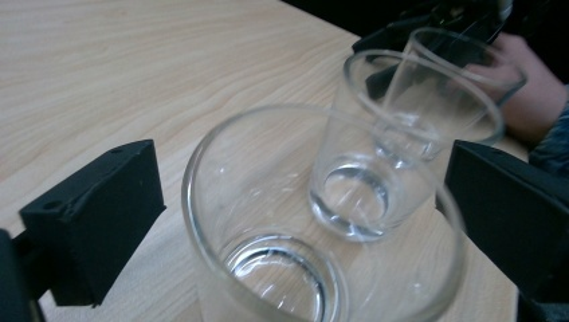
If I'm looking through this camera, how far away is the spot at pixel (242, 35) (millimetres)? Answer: 339 millimetres
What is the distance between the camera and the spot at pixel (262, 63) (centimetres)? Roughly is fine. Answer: 30 centimetres
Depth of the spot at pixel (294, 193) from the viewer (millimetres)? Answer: 185 millimetres
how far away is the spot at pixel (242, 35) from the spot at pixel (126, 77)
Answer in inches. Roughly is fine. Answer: 6 inches
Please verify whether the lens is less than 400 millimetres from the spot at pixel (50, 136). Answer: Yes
